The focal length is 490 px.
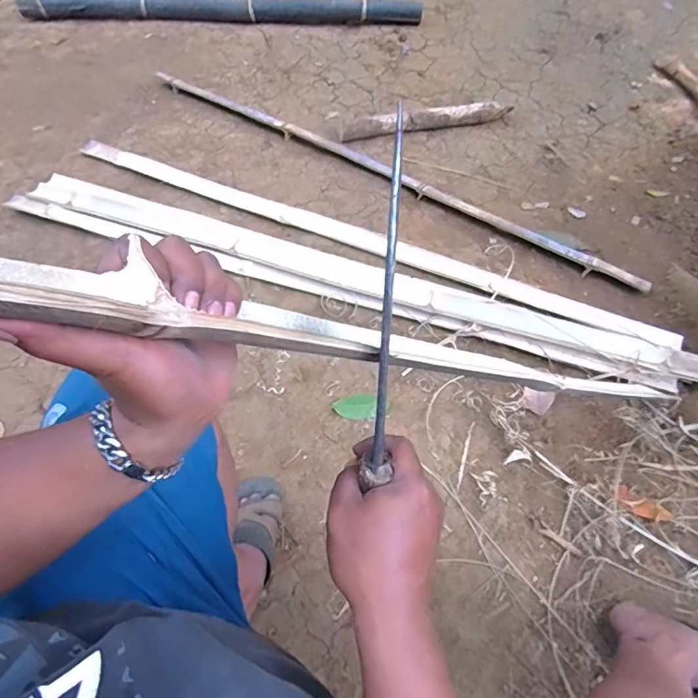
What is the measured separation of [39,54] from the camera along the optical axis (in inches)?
80.69

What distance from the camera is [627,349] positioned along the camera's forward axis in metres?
1.06

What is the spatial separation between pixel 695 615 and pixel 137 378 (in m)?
0.98

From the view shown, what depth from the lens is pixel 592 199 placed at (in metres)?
1.50

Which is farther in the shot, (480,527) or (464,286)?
(464,286)

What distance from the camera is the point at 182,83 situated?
1.80 m

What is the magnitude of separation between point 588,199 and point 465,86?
724 mm

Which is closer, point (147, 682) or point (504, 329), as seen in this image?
point (147, 682)

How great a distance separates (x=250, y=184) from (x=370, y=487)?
132.2 centimetres

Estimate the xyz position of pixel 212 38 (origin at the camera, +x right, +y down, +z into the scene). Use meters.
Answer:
(-0.573, -1.307, 2.068)

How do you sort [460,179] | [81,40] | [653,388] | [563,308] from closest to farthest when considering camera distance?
[653,388]
[563,308]
[460,179]
[81,40]

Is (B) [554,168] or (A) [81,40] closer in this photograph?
(B) [554,168]

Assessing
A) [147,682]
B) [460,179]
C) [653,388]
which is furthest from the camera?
[460,179]

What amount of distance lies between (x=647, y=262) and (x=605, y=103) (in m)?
0.81

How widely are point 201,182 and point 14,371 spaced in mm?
740

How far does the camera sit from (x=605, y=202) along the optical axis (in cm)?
149.0

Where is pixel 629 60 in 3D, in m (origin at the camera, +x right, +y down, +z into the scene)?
(1.124, -1.158, 1.968)

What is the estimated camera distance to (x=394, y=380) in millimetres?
1069

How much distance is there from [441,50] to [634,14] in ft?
3.05

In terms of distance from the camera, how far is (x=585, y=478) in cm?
96.0

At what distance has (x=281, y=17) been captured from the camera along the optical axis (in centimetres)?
212.1

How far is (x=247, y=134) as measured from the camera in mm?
1649

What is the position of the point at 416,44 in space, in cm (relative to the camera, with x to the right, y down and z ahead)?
(28.2, -126.5, 204.4)
